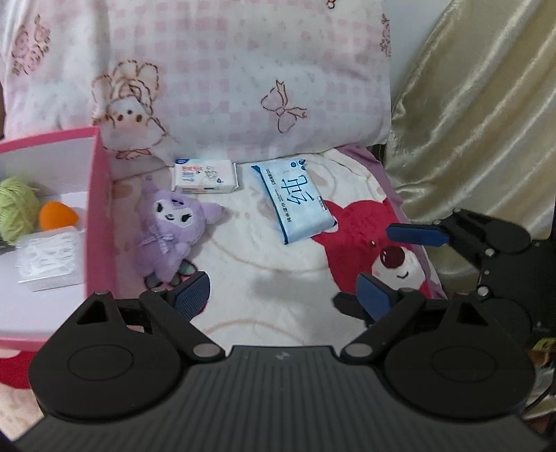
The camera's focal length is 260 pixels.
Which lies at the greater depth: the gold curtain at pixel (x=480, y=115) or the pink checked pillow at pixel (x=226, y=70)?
The gold curtain.
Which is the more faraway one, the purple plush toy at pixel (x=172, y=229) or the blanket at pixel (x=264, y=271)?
The blanket.
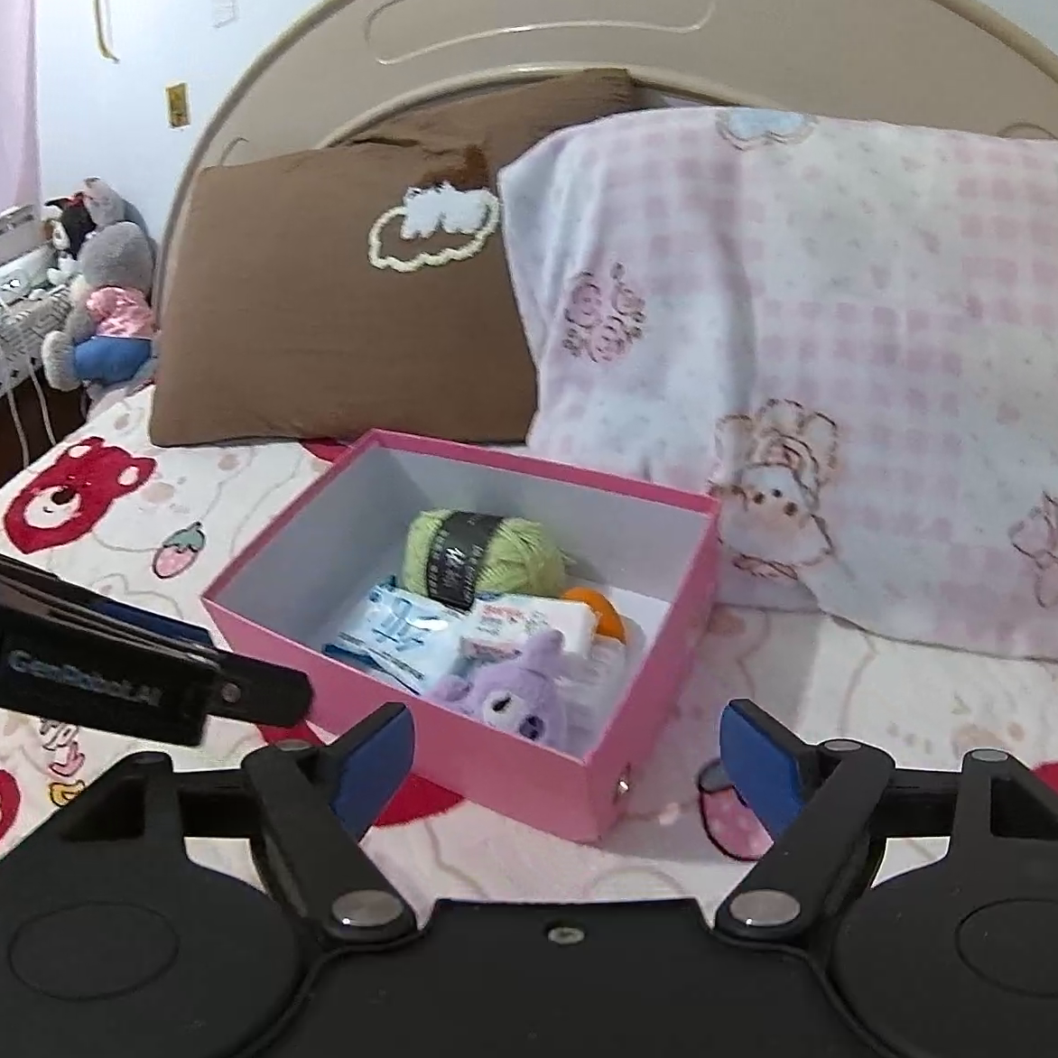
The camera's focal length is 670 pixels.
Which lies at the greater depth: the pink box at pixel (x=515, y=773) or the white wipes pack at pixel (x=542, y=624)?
The white wipes pack.
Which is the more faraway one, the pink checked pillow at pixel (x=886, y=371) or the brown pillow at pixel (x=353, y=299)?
The brown pillow.
